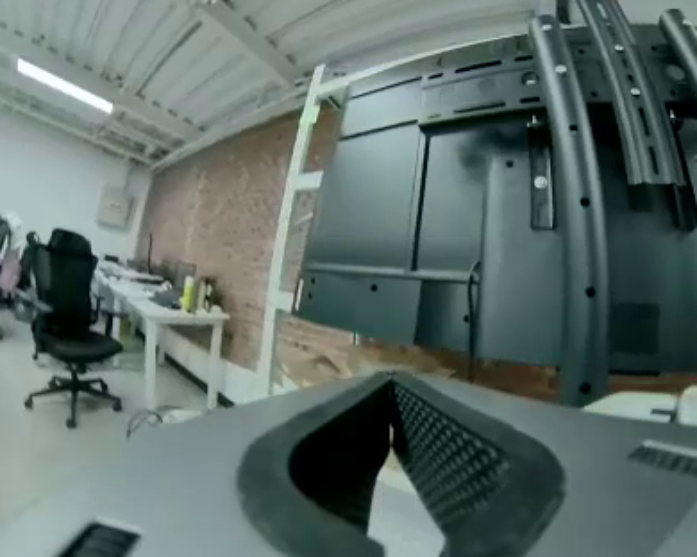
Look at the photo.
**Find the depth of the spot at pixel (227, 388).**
210.8 cm.

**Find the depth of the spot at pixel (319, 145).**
179.1 cm.

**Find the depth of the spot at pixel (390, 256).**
47.2 cm.

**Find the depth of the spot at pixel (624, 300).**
22.5 cm.

